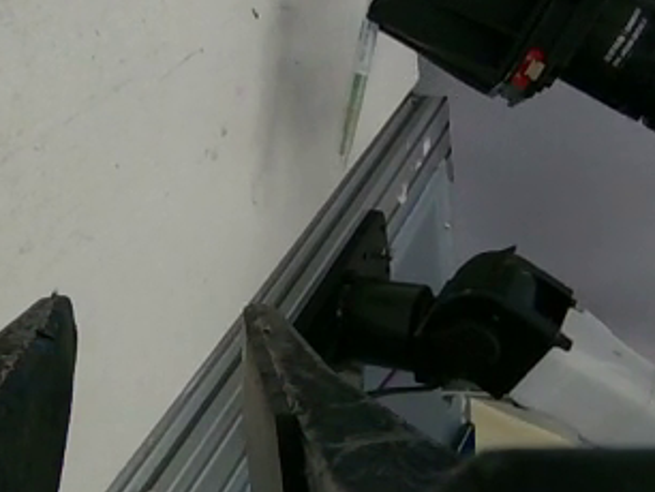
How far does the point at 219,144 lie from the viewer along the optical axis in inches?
17.66

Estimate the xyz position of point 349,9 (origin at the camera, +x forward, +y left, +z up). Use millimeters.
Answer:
(601, -15, 167)

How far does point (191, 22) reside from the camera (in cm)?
41.1

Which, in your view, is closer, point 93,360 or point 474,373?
point 93,360

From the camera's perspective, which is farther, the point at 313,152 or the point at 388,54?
the point at 388,54

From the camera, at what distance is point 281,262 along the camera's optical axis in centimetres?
53.7

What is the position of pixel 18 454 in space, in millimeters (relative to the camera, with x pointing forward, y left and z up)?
(101, 38, -26)

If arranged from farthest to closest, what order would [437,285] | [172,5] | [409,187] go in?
[437,285] > [409,187] > [172,5]

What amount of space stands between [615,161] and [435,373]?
33.4 centimetres

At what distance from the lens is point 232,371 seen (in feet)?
1.615

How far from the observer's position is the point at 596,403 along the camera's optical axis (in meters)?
0.545

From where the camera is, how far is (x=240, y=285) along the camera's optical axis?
0.488m

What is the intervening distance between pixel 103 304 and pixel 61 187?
0.202 ft

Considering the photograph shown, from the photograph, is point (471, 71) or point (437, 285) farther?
point (437, 285)

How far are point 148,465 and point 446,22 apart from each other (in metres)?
0.276

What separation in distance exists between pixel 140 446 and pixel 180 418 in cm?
3.9

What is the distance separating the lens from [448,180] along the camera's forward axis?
869mm

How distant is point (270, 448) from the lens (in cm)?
9.8

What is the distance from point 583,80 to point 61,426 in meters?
0.382

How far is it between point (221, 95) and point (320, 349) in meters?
0.213

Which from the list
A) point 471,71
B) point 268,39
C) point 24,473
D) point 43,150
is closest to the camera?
point 24,473

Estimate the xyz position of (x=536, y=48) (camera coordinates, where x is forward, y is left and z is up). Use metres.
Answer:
(0.436, -0.102, 0.098)

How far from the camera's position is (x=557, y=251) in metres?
0.869
